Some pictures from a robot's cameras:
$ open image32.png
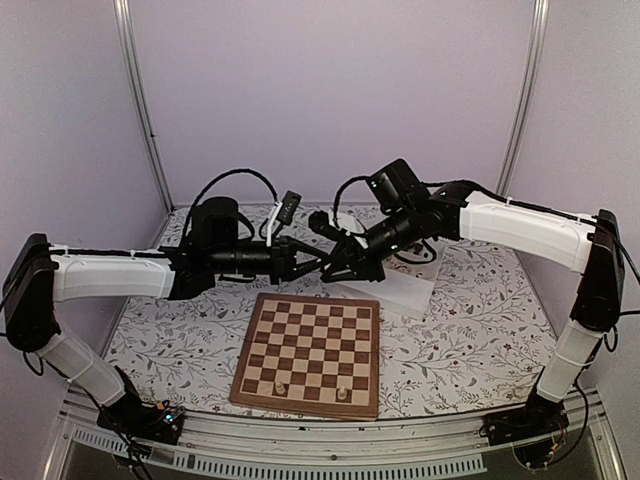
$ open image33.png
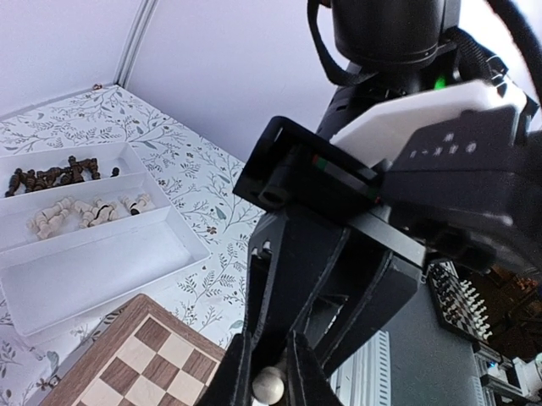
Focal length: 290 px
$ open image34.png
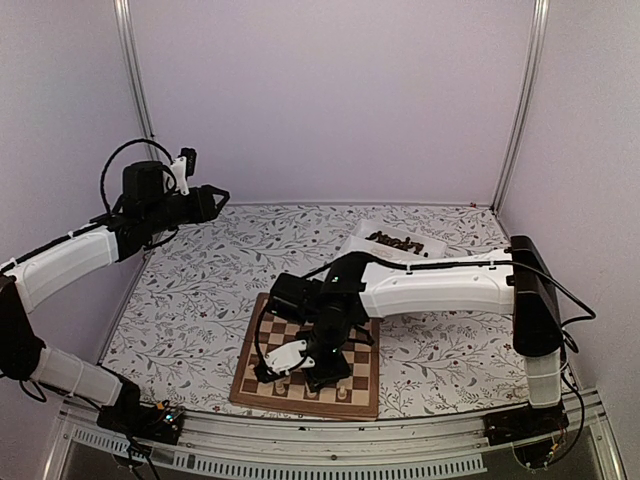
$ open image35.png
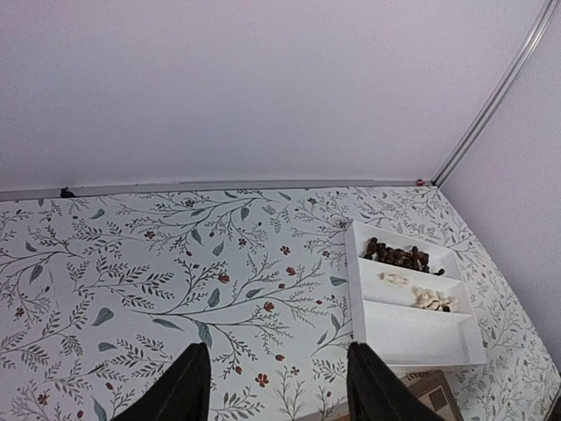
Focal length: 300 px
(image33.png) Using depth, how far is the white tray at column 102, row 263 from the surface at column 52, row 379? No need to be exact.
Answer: 16 centimetres
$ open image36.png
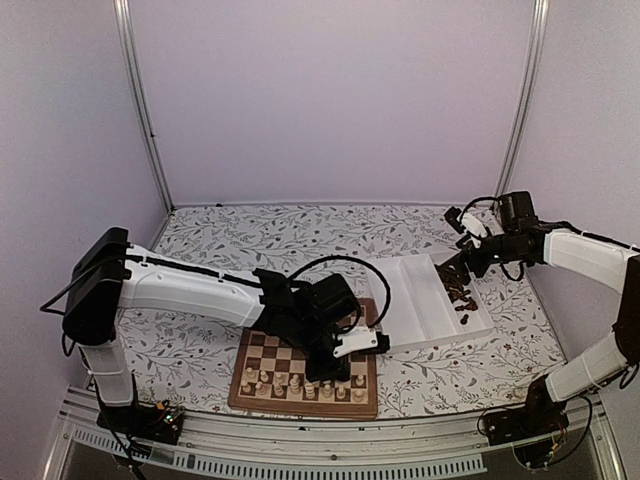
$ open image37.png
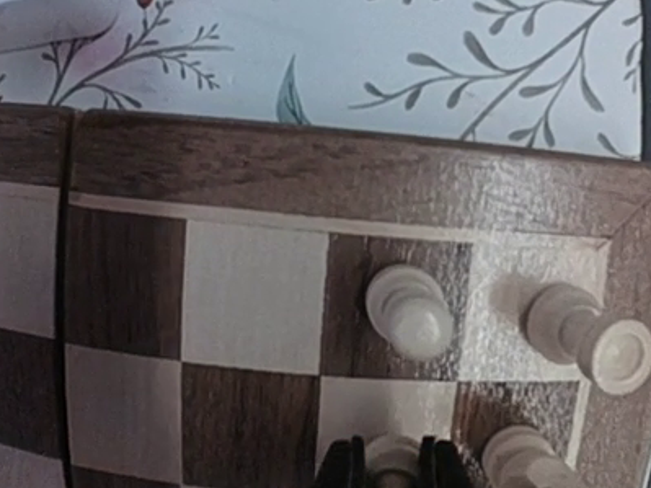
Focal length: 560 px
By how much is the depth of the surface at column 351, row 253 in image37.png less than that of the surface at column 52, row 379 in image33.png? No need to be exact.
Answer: 7 centimetres
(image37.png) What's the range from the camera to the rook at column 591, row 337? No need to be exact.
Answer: 9 centimetres
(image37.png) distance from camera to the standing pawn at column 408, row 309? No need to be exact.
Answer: 10 centimetres
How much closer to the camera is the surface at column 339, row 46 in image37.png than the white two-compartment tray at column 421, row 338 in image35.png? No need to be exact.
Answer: 30 centimetres
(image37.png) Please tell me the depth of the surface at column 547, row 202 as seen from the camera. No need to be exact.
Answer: 11 centimetres
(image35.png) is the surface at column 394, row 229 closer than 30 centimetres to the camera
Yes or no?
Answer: no
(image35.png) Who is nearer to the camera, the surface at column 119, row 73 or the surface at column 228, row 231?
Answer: the surface at column 119, row 73
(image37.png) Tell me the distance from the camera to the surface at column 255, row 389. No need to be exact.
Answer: 12 centimetres
